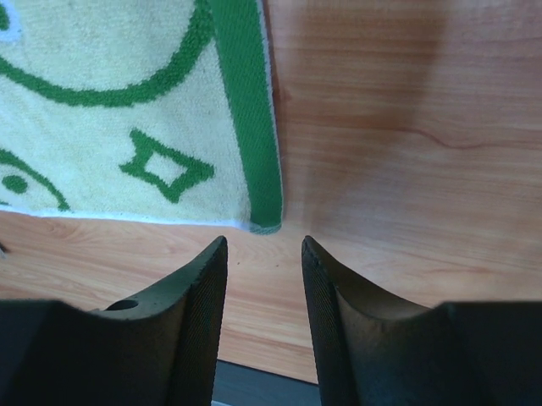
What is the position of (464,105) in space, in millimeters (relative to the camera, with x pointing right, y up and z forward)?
(59, 29, 97)

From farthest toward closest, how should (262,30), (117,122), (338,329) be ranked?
(117,122) → (262,30) → (338,329)

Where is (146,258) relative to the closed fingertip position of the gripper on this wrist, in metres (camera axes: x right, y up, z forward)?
(-0.075, -0.016, 0.057)

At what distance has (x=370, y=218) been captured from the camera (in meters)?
0.14

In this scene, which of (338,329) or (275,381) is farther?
(275,381)

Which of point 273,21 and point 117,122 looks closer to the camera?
point 273,21

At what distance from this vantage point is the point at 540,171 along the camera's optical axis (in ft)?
0.34

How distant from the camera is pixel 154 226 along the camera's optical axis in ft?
0.59

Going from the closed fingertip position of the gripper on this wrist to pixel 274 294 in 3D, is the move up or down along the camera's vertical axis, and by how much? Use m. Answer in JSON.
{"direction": "down", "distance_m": 0.036}

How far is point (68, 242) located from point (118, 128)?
0.417 feet

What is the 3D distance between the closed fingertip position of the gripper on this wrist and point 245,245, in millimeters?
25

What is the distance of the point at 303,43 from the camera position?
0.316ft

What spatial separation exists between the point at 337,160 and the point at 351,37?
0.04 metres

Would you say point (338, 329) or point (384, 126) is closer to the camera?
point (338, 329)

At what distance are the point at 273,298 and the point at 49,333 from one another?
176mm

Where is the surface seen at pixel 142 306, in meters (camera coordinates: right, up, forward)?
(-0.028, -0.024, 0.074)

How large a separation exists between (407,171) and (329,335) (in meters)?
0.07

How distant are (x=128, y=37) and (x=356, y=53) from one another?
0.07 metres

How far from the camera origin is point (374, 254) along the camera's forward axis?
15.1 cm

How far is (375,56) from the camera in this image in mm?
94

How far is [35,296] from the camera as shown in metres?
0.31

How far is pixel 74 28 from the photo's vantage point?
0.11 metres

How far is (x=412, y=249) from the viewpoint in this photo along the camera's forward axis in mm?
143

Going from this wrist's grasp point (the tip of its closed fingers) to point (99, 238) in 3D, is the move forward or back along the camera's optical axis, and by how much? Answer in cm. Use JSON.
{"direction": "forward", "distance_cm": 5.5}

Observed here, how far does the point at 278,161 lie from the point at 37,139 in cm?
11.4

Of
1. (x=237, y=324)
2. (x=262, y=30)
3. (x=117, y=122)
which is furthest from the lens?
(x=237, y=324)

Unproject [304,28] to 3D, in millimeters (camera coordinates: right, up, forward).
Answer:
(11, 50, 93)
